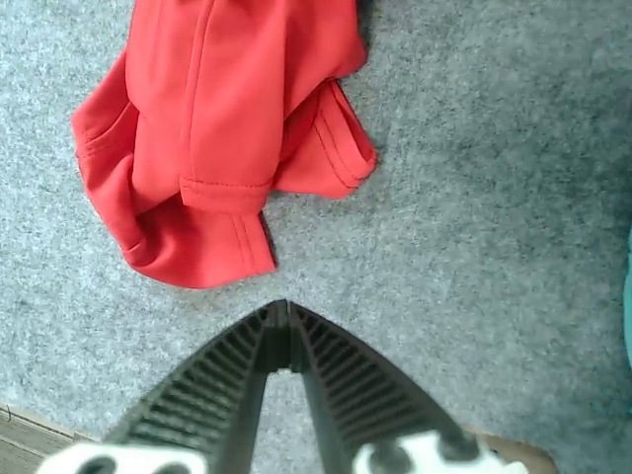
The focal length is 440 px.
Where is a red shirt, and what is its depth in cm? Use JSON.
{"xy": [223, 119], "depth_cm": 21.1}
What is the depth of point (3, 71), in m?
0.30
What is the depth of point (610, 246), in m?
0.23
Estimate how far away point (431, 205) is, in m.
0.25
